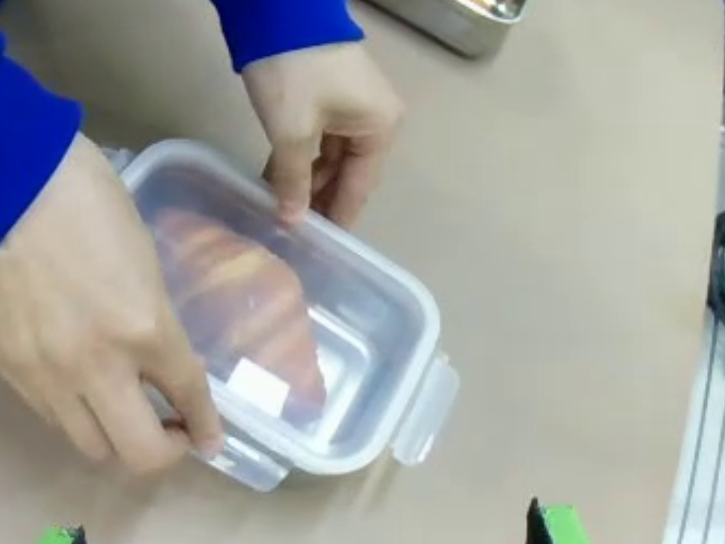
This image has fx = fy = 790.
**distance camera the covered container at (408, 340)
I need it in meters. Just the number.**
0.443

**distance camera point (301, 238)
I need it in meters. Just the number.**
0.442

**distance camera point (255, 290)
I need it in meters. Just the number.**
0.419

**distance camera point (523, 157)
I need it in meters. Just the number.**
0.624

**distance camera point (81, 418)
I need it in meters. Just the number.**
0.318

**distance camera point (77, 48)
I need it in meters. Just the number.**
0.518

